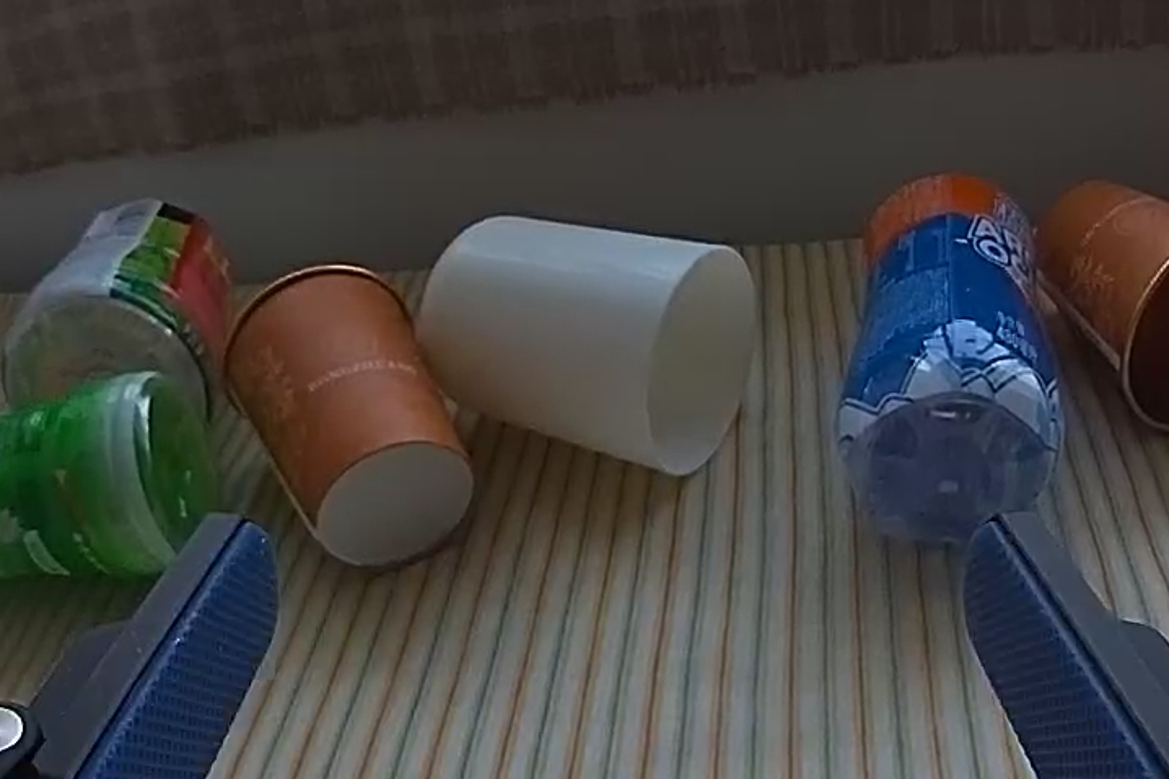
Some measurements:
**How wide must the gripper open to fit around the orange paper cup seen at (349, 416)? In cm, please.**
5.5

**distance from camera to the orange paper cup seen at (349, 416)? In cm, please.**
27.7

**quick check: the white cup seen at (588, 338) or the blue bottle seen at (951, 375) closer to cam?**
blue bottle

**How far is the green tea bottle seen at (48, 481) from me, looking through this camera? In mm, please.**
265

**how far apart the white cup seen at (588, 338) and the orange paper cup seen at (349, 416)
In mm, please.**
73

